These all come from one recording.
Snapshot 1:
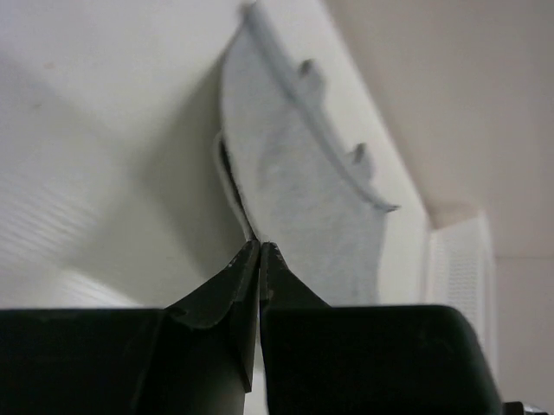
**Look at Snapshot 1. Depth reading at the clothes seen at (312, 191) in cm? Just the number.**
38.7

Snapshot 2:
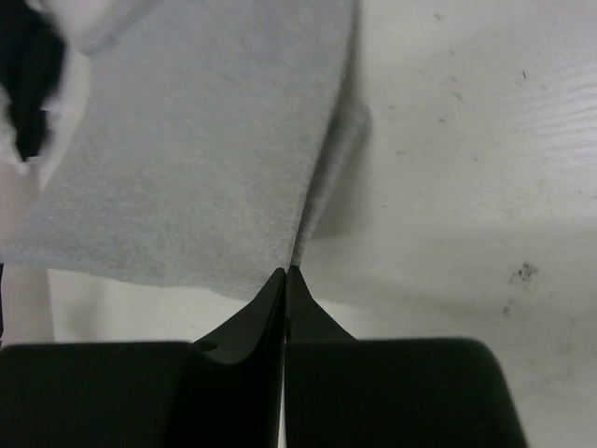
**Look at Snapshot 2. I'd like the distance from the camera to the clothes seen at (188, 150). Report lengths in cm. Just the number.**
29.3

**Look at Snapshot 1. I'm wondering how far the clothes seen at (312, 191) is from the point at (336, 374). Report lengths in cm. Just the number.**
36.1

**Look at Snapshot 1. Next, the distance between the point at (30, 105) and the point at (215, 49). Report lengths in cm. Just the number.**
15.9

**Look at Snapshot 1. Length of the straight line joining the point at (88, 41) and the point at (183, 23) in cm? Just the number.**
8.5

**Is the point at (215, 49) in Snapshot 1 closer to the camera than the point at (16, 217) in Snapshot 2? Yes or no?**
Yes.

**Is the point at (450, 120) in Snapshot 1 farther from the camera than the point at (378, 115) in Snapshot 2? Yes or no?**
Yes.

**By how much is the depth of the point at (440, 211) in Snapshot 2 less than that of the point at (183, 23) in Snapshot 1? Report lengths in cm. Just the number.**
8.9

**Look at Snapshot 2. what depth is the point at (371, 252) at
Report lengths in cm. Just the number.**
19.8

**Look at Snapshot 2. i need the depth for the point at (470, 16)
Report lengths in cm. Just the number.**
15.7

